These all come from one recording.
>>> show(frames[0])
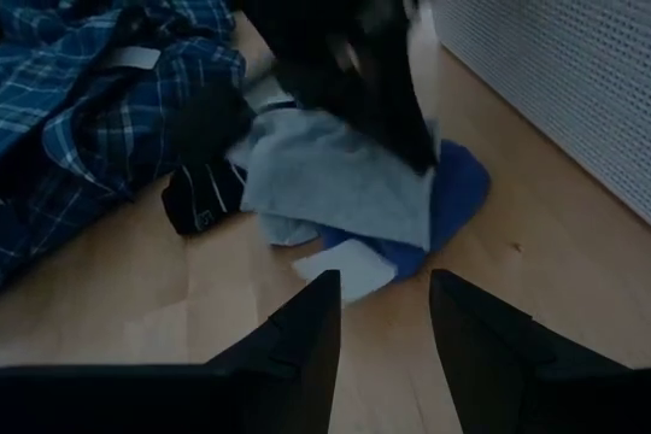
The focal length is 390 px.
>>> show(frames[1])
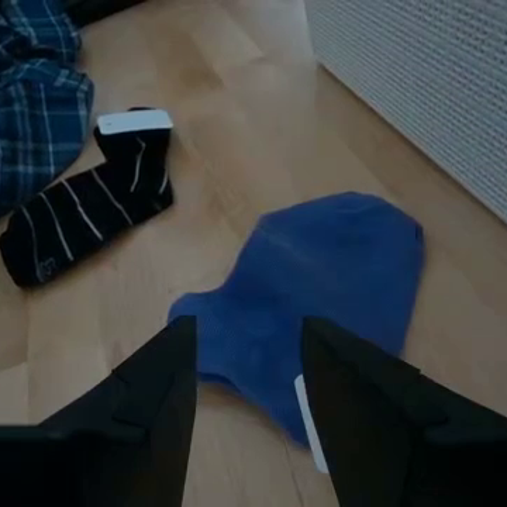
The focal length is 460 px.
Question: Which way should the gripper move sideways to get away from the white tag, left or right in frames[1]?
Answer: Right

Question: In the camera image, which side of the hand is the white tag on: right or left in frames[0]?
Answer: Left

